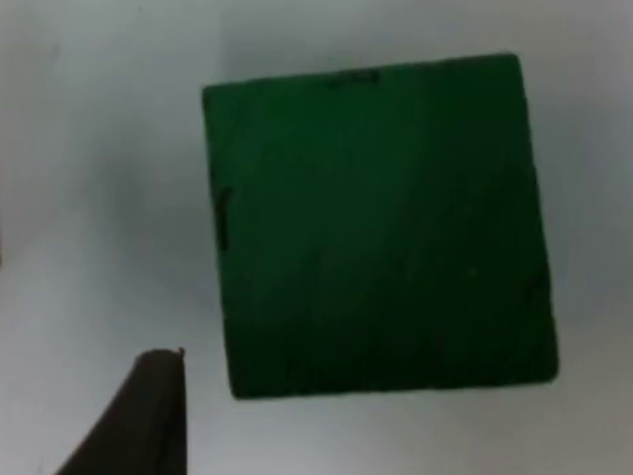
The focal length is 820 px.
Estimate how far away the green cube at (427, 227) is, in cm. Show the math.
Real size ≈ 4.7 cm
Endpoints: (218, 248), (541, 216)
Apparent size = sqrt((541 - 218)^2 + (248 - 216)^2) = 325 px
Distance from the camera = focal length * real size / apparent size = 820 * 4.7 / 325 = 11.9 cm
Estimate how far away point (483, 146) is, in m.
0.121
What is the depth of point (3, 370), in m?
0.181
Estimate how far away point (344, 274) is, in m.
0.122
